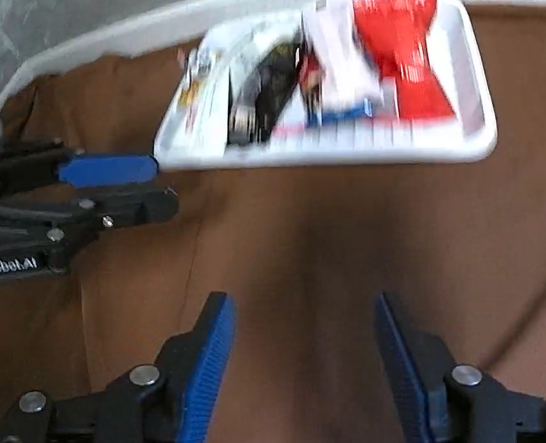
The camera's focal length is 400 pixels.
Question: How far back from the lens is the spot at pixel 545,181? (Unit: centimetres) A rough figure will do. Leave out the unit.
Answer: 22

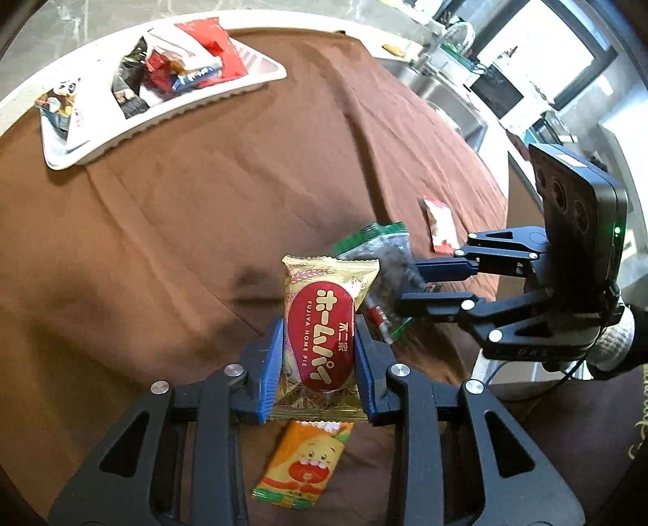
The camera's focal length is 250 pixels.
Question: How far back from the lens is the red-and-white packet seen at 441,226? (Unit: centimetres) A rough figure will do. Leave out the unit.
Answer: 28

